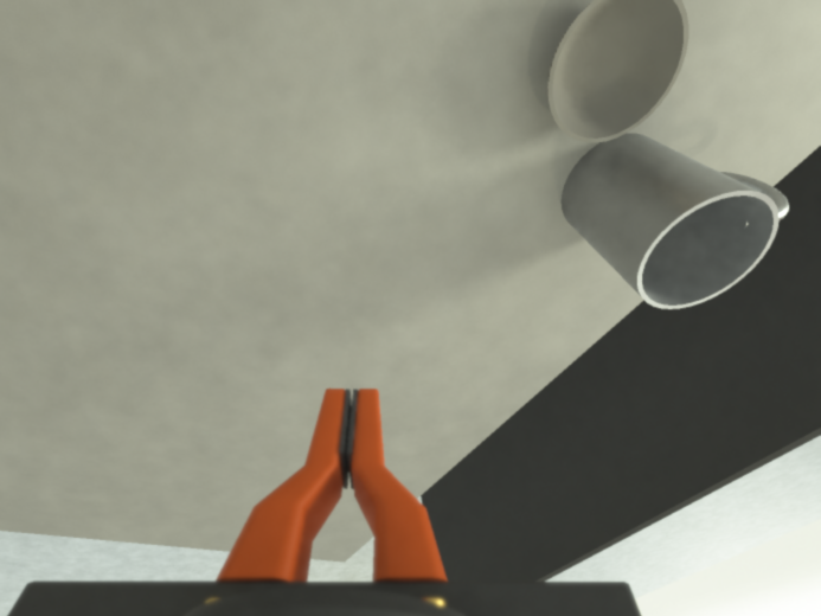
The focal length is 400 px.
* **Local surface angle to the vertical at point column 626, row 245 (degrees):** 0
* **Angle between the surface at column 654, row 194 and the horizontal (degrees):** 90
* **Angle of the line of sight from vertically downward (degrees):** 39
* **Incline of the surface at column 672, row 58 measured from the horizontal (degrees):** 66
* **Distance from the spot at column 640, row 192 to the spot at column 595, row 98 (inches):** 3
